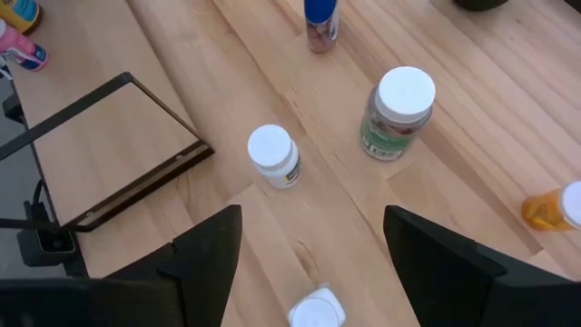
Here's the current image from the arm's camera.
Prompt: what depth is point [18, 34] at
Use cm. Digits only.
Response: 39.1

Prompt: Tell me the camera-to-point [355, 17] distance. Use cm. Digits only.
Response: 43.2

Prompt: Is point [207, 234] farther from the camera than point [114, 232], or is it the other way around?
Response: point [114, 232]

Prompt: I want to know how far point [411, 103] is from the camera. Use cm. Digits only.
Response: 26.0

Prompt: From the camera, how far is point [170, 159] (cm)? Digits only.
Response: 35.7

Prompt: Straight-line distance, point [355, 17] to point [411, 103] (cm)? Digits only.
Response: 23.7

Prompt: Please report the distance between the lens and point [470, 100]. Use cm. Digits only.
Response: 37.3

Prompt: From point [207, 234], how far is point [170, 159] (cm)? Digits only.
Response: 30.3

